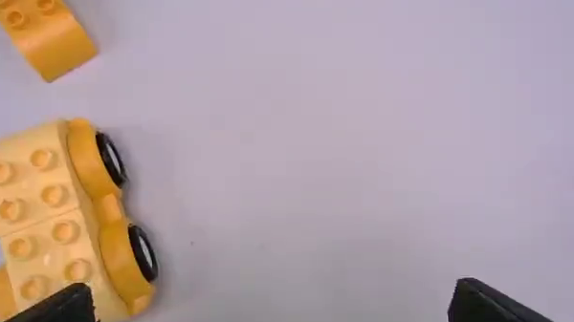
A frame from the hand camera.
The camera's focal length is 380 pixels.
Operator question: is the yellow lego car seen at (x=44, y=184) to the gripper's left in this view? yep
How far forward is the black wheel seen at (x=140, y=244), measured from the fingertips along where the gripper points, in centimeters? 6.2 centimeters
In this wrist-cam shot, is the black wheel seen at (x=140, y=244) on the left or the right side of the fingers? left
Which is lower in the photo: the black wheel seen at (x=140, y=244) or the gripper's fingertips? the gripper's fingertips
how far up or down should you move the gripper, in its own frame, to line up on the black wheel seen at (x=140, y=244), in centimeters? 3.0 centimeters down
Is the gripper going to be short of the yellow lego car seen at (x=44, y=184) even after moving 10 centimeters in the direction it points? nope
